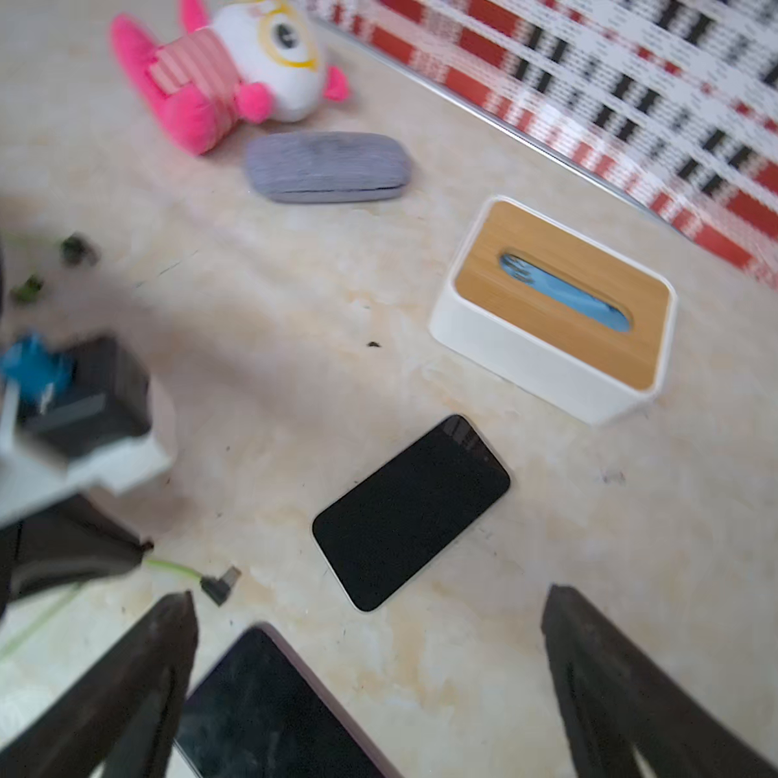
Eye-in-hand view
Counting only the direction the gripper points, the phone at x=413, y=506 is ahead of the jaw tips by 7.4 in.
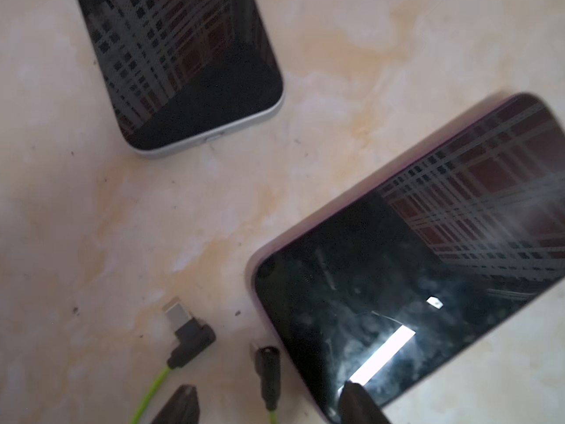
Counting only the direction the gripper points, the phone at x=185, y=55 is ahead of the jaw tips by 3.1 in.
